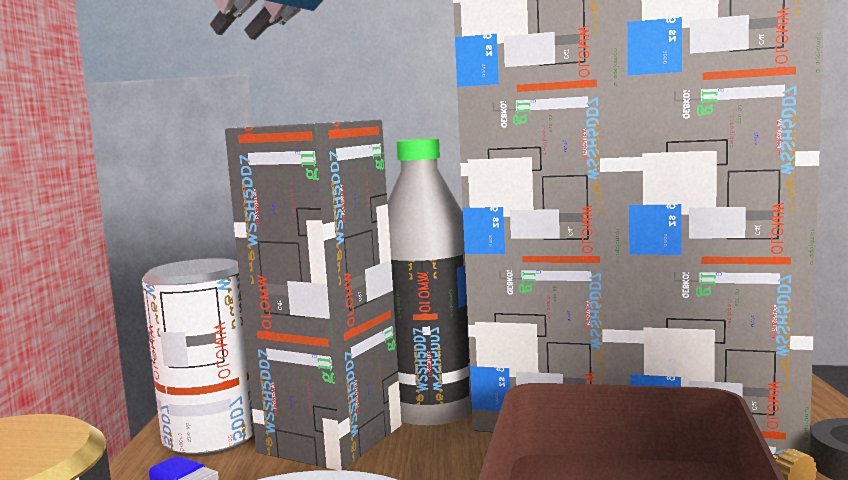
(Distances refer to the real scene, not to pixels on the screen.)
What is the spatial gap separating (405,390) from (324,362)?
0.300 ft

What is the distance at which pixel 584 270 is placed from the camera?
463 mm

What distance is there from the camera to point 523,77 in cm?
45.4

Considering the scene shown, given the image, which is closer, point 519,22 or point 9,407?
point 519,22

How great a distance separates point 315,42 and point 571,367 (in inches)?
112.82

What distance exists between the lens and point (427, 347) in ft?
1.673

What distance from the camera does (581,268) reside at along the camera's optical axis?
464 mm

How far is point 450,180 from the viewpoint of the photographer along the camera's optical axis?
309.9 centimetres

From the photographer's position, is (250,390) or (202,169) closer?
(250,390)

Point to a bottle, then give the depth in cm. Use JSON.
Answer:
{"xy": [429, 290], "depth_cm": 50.3}

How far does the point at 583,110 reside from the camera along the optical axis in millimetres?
447

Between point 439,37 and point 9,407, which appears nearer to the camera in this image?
point 9,407

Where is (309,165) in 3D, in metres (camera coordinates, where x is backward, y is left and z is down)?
(-0.429, 0.066, -0.043)

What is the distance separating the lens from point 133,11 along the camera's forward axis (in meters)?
3.311

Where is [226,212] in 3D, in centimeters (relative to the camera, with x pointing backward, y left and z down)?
(-161.3, 42.9, -6.0)

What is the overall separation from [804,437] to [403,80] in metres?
2.762

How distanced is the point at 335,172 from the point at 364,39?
276.4 centimetres

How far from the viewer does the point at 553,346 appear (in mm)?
478
